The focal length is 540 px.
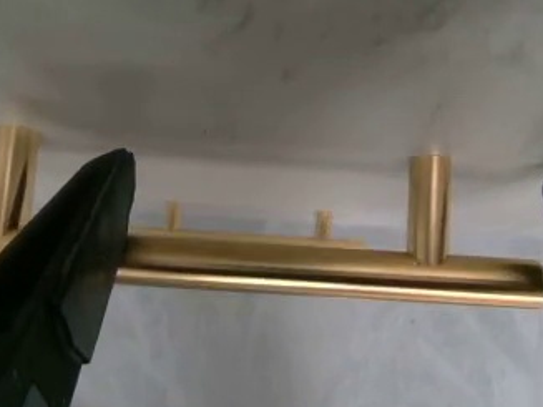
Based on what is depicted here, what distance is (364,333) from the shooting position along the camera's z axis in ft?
1.74

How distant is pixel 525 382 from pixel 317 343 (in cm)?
21.3

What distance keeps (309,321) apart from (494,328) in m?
0.19

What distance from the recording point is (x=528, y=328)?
54.1 cm

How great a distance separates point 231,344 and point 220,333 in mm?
15

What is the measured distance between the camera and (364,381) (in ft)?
1.72

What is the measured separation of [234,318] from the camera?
1.726ft

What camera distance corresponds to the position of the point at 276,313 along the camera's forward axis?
1.738 ft

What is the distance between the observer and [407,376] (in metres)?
0.53

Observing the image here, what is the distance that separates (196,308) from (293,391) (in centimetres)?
11.9

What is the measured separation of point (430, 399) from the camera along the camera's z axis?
52.4cm

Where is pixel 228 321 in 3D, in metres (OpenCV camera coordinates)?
(-0.039, 0.111, 0.525)

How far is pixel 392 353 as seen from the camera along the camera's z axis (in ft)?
1.74

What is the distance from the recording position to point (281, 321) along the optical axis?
0.53m

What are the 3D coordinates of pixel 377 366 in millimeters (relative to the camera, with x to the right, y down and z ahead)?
(104, 157, 527)

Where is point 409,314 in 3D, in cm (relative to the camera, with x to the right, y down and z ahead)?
(13.8, 11.0, 53.6)
